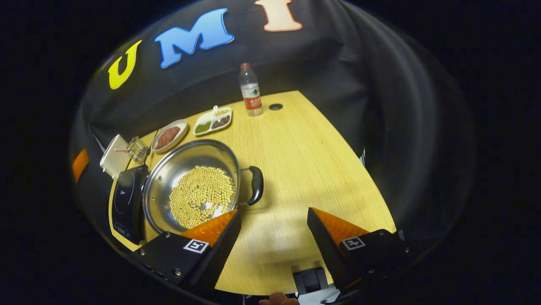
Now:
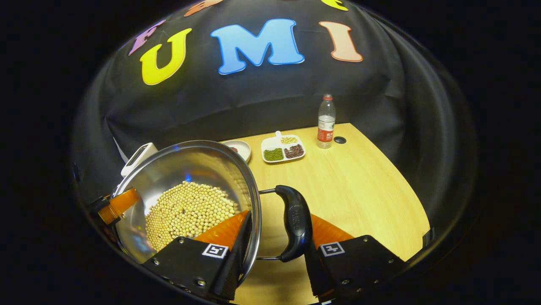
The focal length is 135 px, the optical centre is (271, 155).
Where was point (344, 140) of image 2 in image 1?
[280, 107]
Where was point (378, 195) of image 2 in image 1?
[300, 166]
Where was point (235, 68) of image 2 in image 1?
[173, 60]
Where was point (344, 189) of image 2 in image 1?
[255, 157]
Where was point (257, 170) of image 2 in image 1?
hidden
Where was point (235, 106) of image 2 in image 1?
[177, 90]
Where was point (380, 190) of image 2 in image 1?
[304, 159]
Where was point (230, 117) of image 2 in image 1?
[176, 101]
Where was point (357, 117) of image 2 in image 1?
[306, 84]
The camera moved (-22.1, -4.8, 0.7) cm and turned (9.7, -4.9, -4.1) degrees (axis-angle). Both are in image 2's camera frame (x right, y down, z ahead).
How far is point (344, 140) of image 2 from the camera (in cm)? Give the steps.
Same point in image 1: (280, 107)
Lens distortion: too large to triangulate
Depth by eye ≈ 51.3 cm
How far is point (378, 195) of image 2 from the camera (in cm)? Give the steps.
Same point in image 1: (300, 166)
Lens distortion: too large to triangulate
Depth by eye ≈ 28.2 cm
